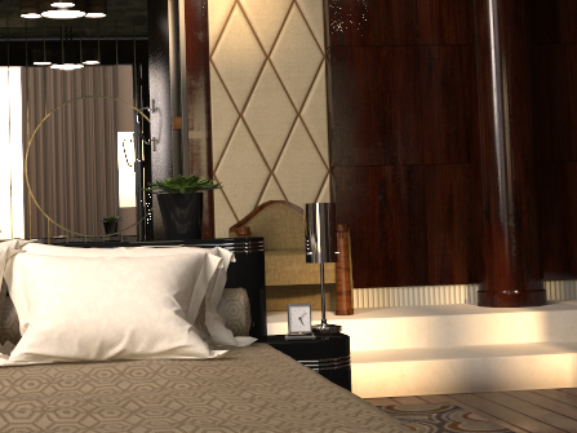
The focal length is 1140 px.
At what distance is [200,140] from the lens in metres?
5.86

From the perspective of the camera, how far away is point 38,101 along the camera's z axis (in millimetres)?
7465

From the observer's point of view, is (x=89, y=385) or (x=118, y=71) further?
(x=118, y=71)

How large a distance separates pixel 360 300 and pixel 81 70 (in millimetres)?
2810

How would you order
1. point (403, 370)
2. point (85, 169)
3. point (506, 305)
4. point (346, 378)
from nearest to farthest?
point (346, 378), point (403, 370), point (506, 305), point (85, 169)

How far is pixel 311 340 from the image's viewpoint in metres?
3.30

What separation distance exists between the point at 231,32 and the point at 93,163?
2.10m

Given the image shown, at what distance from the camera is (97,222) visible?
24.7ft

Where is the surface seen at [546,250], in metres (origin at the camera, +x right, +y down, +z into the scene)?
(1.31, 0.17, 5.95)

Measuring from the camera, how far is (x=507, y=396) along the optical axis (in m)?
4.61

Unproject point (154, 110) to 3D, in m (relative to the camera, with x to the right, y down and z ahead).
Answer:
(-0.76, -0.60, 6.46)

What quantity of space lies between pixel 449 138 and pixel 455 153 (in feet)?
0.25

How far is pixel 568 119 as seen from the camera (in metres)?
5.98

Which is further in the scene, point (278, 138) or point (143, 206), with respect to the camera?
point (143, 206)

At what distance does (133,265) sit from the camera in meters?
2.79

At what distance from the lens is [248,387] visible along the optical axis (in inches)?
88.4

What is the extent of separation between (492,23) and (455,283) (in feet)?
4.30

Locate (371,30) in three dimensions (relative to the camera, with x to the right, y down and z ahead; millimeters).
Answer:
(418, -944, 5804)

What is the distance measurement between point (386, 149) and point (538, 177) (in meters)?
0.81

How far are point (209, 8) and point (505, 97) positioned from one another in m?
1.53

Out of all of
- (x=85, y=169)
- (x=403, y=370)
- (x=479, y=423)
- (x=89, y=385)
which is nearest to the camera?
(x=89, y=385)

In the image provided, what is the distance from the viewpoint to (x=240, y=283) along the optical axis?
3512 mm

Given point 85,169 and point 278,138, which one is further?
point 85,169
